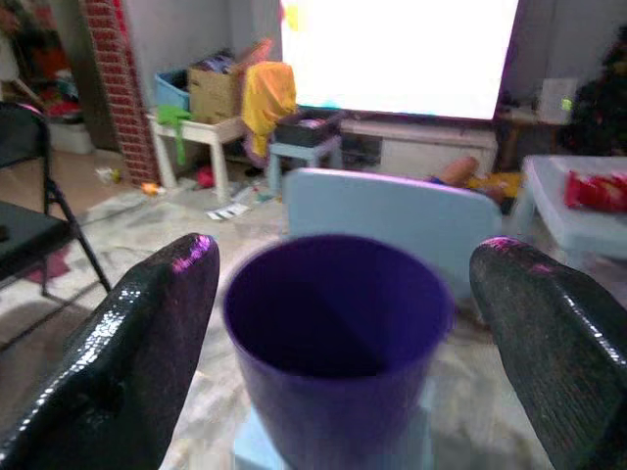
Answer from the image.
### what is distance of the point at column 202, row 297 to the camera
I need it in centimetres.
Roughly 9.0 centimetres.

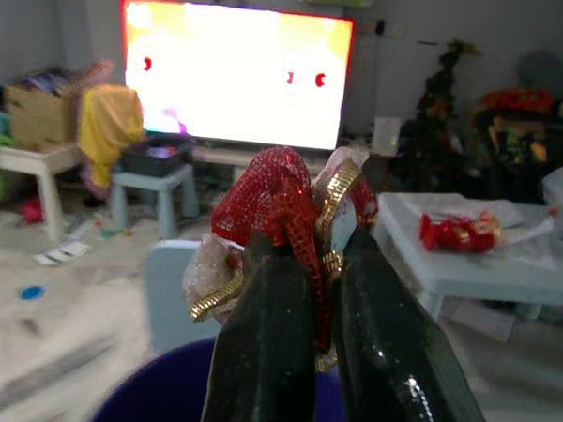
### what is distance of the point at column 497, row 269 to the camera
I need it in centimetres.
Roughly 88.4 centimetres.

